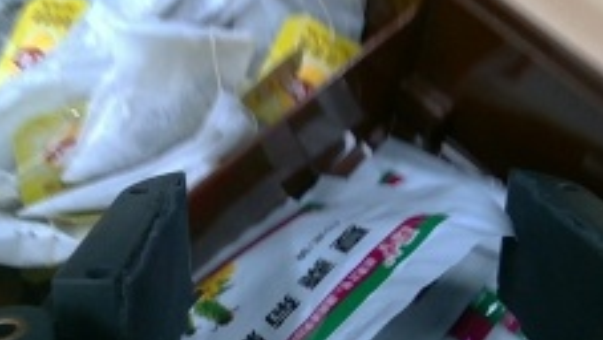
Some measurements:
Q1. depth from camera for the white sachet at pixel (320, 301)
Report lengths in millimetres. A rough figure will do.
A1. Estimated at 127 mm.

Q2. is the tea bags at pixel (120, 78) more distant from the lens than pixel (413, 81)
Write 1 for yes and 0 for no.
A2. 0

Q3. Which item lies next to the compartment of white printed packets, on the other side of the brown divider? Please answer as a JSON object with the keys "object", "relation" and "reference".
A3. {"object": "tea bags with yellow tags", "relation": "next to", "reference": "compartment of white printed packets"}

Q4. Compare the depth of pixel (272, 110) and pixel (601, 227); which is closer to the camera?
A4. Pixel (601, 227), it seems.

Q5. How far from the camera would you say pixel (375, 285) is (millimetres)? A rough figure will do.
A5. Estimated at 124 mm.

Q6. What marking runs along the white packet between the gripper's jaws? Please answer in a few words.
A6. A magenta and green stripe

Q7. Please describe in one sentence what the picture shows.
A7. The picture shows a gripper over a dark brown divided container, with tea bags bearing yellow tags in one compartment and white printed packets in another.

